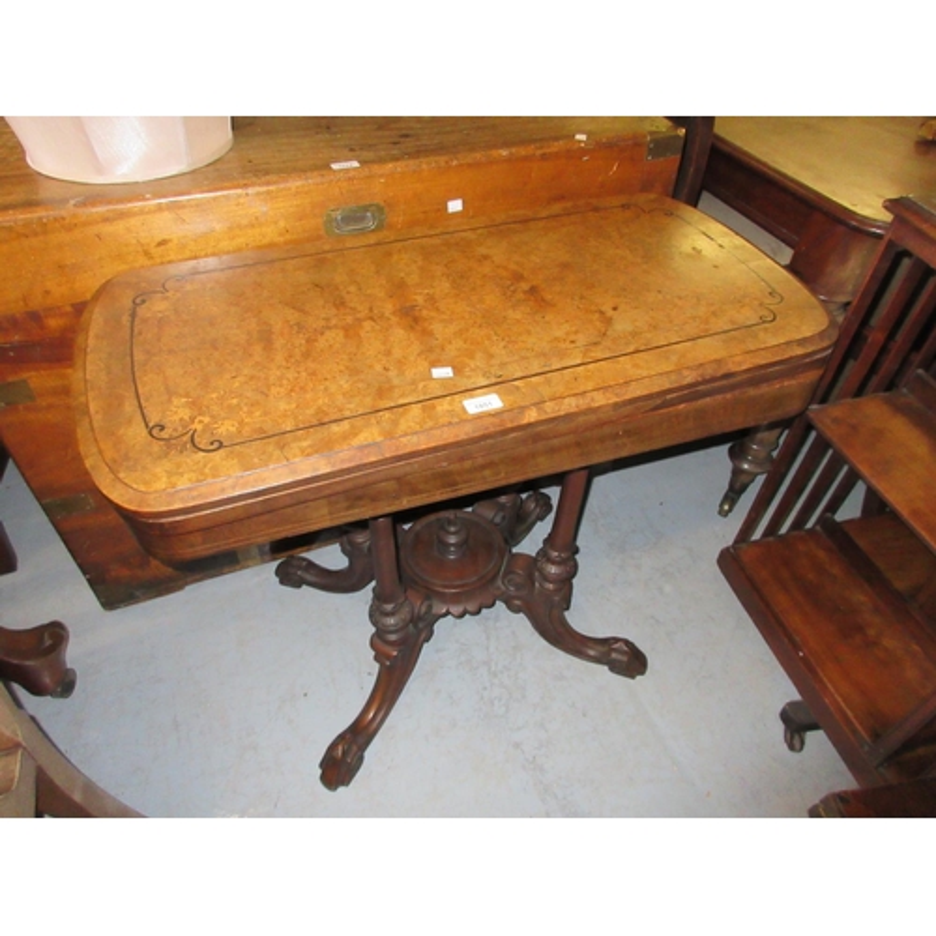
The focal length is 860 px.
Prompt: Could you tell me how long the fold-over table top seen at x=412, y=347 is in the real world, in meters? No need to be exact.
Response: The longest visible dimension of the fold-over table top seen at x=412, y=347 is 0.86 m.

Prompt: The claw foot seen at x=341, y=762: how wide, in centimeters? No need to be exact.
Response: From the image, the width of the claw foot seen at x=341, y=762 is estimated at 6 cm.

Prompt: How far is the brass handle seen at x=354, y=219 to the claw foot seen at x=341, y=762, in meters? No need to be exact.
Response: From the brass handle seen at x=354, y=219 to the claw foot seen at x=341, y=762 it is 0.80 m.

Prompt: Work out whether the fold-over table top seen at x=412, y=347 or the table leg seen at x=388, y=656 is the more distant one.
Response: Of the fold-over table top seen at x=412, y=347 and the table leg seen at x=388, y=656, the one farther from the camera is the table leg.

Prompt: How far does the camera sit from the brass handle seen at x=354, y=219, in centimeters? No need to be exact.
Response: The brass handle seen at x=354, y=219 has a depth from the camera of 120 cm.

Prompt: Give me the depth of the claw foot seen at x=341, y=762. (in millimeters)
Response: The distance from the camera to the claw foot seen at x=341, y=762 is 1292 mm.

